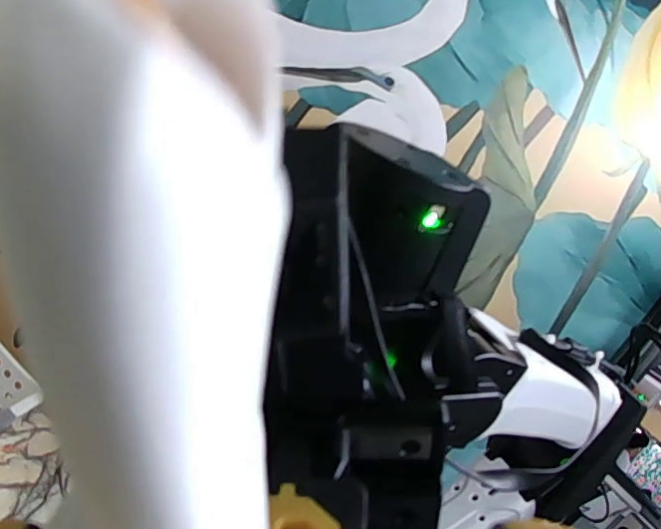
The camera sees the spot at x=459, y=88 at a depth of 723 mm.
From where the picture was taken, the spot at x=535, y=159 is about 745 mm away.
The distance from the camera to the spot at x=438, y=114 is 725 mm.
